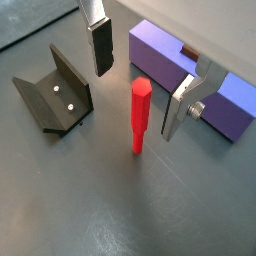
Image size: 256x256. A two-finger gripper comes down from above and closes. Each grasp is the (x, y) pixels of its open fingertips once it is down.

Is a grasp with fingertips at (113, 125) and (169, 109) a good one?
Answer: Yes

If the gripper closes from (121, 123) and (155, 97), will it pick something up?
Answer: Yes

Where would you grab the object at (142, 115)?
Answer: [[122, 109], [158, 112]]

